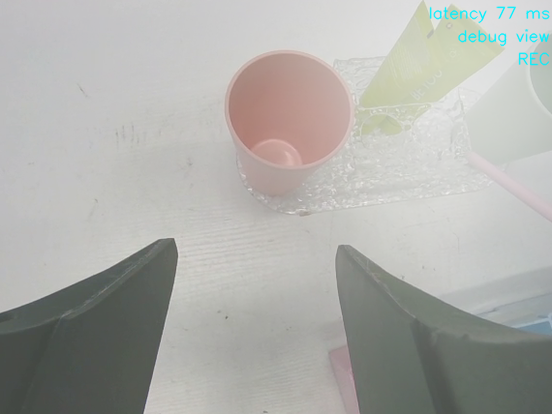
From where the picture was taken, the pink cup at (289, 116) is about 34 cm away.
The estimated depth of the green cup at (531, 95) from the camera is 28 cm.
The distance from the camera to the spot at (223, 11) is 41 cm.
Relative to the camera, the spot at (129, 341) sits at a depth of 10 cm.
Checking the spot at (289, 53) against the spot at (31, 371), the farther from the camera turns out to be the spot at (289, 53).
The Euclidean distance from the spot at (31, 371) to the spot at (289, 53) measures 25 cm.
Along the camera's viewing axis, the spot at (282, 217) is 38 cm out.
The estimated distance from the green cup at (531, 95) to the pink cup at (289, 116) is 18 cm.
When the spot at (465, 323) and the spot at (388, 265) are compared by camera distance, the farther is the spot at (388, 265).
